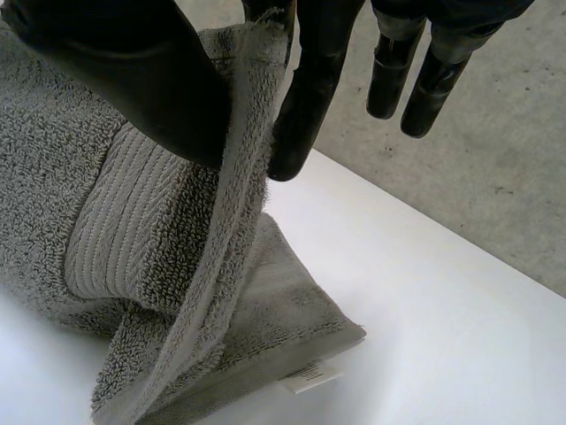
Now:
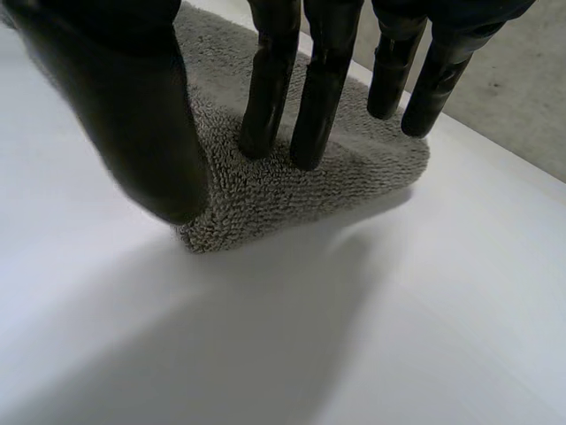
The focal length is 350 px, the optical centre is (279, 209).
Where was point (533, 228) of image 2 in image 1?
[404, 275]
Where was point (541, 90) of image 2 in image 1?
[424, 154]
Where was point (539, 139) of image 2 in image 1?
[428, 194]
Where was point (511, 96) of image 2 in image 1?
[403, 158]
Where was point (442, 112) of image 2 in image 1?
[351, 171]
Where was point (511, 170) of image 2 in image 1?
[401, 222]
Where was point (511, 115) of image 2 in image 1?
[405, 174]
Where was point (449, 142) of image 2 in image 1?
[347, 201]
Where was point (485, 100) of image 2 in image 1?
[384, 161]
